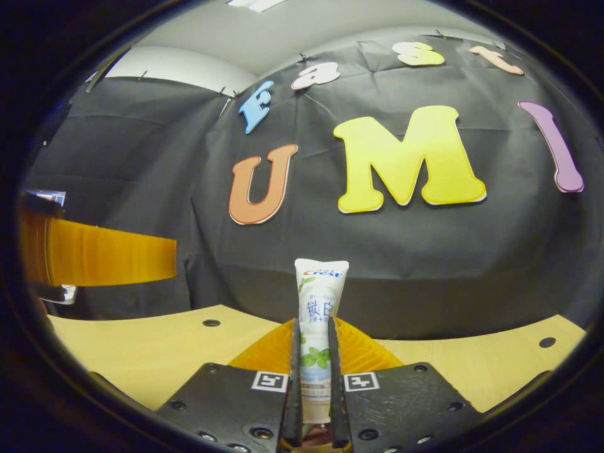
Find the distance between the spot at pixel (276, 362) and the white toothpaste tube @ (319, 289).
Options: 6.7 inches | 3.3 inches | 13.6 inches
3.3 inches
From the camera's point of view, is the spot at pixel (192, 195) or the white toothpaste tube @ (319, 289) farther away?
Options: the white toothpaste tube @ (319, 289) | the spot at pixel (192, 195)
the spot at pixel (192, 195)
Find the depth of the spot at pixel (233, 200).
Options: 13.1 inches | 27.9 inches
27.9 inches
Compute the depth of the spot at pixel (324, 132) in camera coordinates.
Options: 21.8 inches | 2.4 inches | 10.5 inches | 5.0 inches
21.8 inches
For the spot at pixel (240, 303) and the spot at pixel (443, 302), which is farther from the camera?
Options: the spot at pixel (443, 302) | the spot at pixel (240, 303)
the spot at pixel (240, 303)
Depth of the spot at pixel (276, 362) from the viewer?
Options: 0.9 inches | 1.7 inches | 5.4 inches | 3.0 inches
3.0 inches
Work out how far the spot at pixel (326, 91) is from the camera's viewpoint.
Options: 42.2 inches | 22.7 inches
22.7 inches
